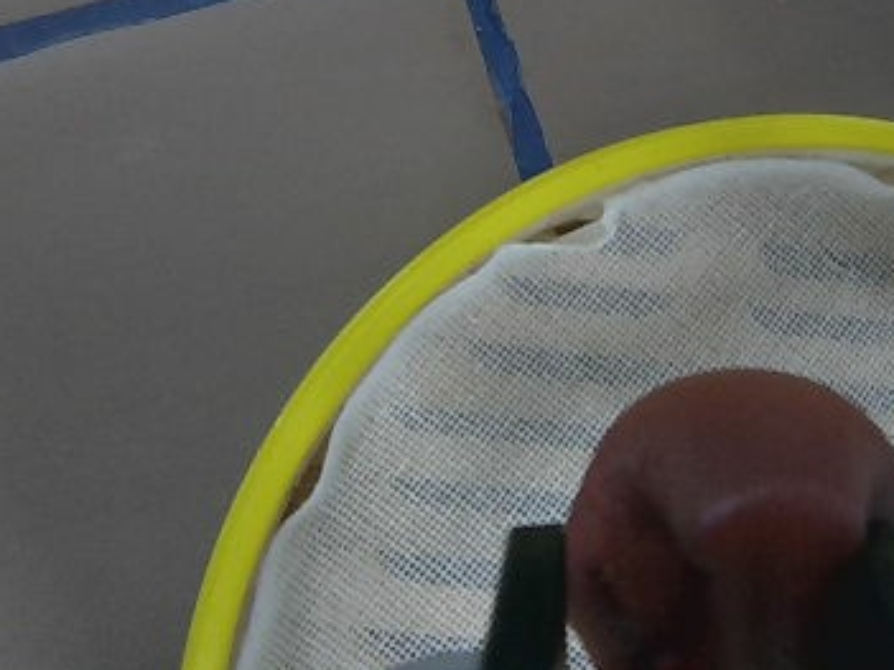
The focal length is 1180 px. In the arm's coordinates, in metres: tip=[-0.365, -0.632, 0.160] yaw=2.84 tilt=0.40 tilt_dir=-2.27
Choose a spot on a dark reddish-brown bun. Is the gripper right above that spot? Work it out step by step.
Dark reddish-brown bun: at (747, 582)
Where the gripper would land: (702, 601)
Error right in the picture ≈ 0.002 m
Error up in the picture ≈ 0.004 m
Picture right, in the arm's axes = (cos(yaw), sin(yaw)) = (cos(2.84), sin(2.84)) = (-0.955, 0.297)
Picture up, in the arm's axes = (-sin(yaw), cos(yaw)) = (-0.297, -0.955)
Move = error right * picture right + error up * picture up = 0.002 * (-0.955, 0.297) + 0.004 * (-0.297, -0.955) = (-0.003, -0.003) m
Target = tip + move = (-0.365, -0.632) + (-0.003, -0.003) = (-0.368, -0.635) m
Distance to move = sqrt((-0.003)^2 + (-0.003)^2) = 0.004 m
Lined up (within 0.02 m)? 0.004 < 0.02, so yes
